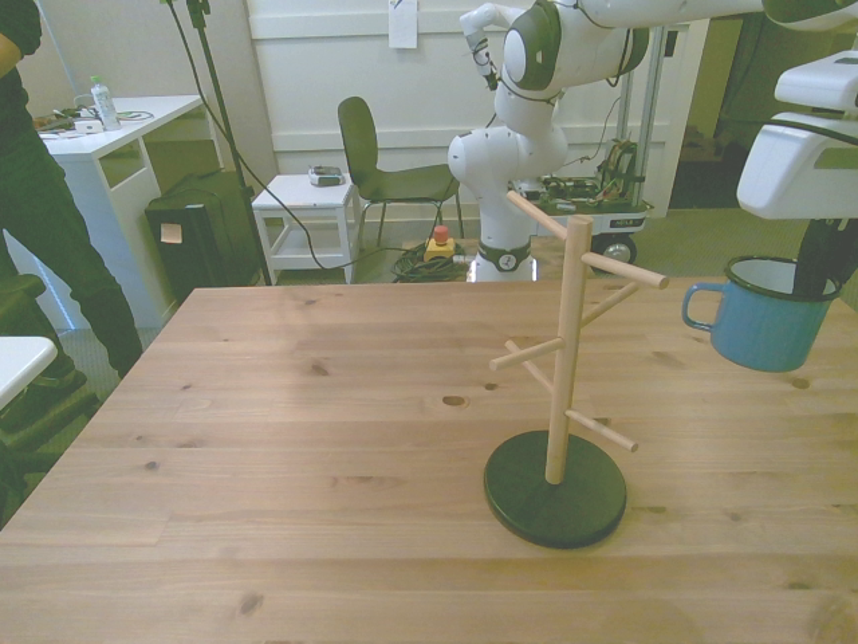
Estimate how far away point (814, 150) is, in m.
0.378
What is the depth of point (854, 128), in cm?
36.6
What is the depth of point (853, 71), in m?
0.351
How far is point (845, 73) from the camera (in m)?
0.353
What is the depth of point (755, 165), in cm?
40.2
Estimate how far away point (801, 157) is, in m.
0.374
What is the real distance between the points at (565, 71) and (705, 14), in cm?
19.8
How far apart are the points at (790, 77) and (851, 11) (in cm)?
6.6
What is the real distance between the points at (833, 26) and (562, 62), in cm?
35.9
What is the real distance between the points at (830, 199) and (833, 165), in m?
0.027
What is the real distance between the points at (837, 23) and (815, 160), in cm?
13.3
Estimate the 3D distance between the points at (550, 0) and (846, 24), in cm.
37.6
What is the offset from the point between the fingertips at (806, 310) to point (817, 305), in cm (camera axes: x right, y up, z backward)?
-0.2, 0.4, 1.5
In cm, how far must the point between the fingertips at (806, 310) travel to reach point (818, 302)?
1.8
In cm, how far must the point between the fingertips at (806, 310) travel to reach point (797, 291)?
2.1
